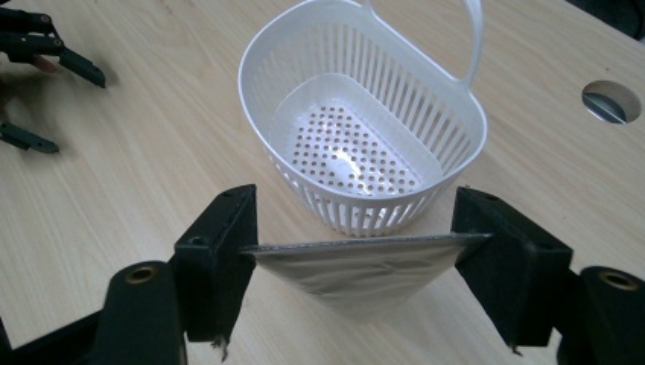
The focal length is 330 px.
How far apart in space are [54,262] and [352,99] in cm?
28.8

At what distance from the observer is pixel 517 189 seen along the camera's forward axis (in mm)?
273

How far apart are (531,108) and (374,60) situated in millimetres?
167

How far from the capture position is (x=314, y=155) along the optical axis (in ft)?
0.973

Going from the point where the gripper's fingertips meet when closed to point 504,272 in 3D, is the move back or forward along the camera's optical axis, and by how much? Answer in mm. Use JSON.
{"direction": "back", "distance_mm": 37}

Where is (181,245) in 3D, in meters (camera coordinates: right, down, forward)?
(-0.029, 0.013, 0.068)

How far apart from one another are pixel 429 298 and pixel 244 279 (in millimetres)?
193

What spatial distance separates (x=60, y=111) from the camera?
1.100 ft

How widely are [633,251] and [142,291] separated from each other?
0.329 metres

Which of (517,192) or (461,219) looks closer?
(461,219)

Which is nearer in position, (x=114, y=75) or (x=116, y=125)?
(x=116, y=125)

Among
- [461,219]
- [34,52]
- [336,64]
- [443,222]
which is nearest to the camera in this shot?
[461,219]

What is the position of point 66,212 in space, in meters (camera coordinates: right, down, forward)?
(-0.225, 0.026, 0.288)

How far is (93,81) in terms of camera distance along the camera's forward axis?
0.335 meters

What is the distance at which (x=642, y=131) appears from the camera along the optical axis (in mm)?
290

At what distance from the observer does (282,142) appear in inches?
11.67

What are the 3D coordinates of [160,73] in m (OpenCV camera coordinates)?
(-0.171, -0.115, 0.348)

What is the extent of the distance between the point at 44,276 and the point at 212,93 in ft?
0.694

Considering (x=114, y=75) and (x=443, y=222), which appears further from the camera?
(x=114, y=75)

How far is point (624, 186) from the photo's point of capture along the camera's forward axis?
0.270m

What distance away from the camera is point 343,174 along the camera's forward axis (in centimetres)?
28.5

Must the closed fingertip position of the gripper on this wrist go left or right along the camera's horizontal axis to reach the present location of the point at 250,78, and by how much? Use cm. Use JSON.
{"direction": "left", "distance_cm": 5.7}

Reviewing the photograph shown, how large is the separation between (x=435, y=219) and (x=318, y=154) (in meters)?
0.113

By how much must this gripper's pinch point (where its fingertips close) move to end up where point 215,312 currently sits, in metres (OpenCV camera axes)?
(-0.032, 0.022, -0.041)

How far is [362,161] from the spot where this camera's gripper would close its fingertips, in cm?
18.2

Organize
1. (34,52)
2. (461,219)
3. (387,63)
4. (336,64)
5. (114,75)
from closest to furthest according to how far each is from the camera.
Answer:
(461,219), (387,63), (336,64), (34,52), (114,75)

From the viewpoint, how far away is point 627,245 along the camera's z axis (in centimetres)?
25.0
